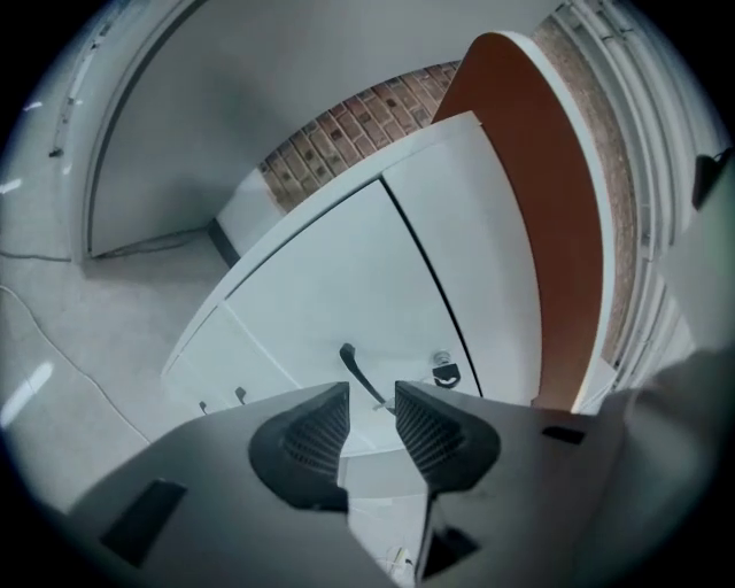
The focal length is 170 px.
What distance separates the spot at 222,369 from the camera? 17.8 centimetres or so.
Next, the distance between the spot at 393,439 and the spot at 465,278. That's roughly 24.0 centimetres.
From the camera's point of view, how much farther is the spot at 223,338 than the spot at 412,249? Around 4.5 centimetres, I think.
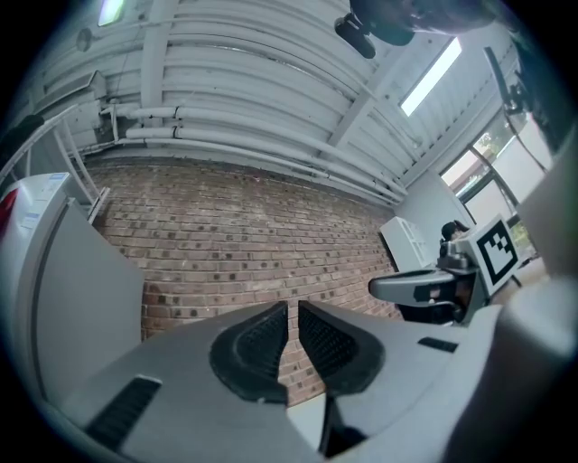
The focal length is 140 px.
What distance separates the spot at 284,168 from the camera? 137.7 centimetres or so.
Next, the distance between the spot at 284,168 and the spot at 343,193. That's roughly 85.6 centimetres.
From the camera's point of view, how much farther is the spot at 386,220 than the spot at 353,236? Around 63.9 centimetres, I think.
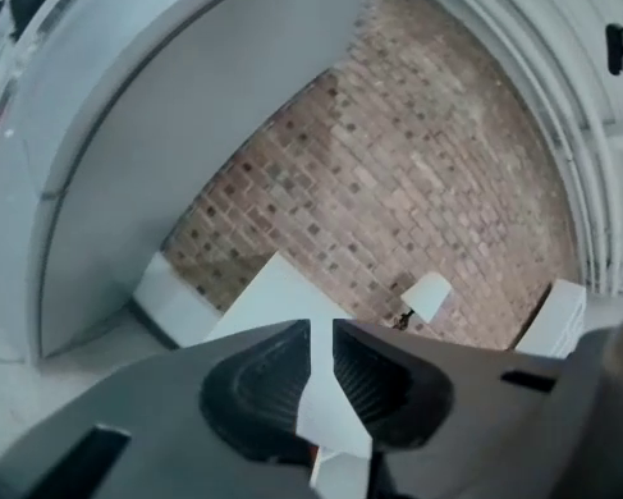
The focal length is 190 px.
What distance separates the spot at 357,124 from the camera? 67.8 centimetres or so.
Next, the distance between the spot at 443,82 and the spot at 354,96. That's roughly 50.6 centimetres.
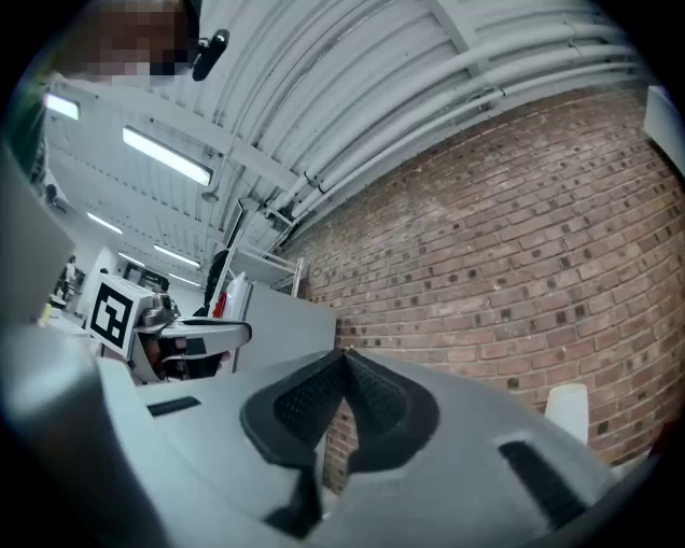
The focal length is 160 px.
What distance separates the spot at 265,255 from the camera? 135.8 centimetres or so.
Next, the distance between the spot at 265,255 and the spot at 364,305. That's roughly 99.0 centimetres.
